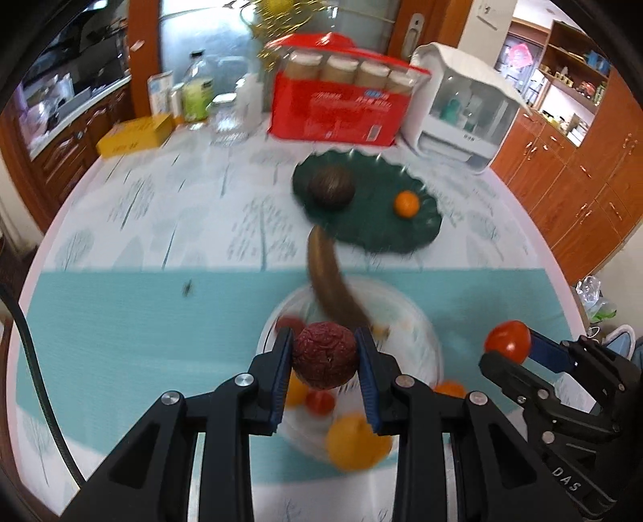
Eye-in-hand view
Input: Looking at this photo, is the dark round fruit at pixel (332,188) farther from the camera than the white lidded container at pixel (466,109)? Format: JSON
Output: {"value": false}
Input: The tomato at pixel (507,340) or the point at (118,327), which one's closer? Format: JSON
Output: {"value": "tomato at pixel (507,340)"}
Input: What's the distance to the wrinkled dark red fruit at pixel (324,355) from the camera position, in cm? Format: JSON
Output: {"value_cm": 10.3}
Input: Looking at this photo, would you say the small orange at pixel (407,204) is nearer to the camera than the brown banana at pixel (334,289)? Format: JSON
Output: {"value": false}
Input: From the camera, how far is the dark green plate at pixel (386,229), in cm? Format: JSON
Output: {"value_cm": 34.2}
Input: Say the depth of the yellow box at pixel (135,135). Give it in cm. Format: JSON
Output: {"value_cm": 36.1}
